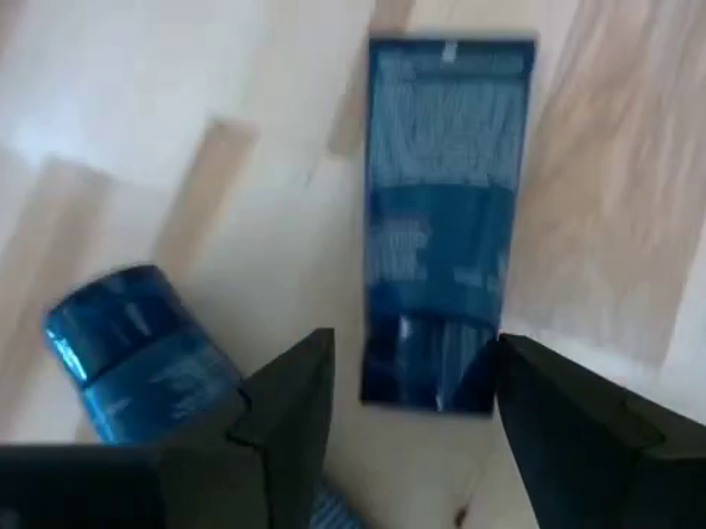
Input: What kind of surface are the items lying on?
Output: They are lying on a light wooden surface with darker brown patches.
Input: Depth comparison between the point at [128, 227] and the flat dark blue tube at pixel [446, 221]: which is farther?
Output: point at [128, 227]
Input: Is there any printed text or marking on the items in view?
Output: Yes, there is some pale, blurry printing on them.
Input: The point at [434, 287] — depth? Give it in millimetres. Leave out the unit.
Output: 96
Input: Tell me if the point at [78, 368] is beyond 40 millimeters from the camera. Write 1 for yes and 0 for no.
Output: 1
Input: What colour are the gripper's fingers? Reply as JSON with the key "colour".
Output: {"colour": "black"}
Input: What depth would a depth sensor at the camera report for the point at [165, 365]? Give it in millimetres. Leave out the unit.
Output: 106
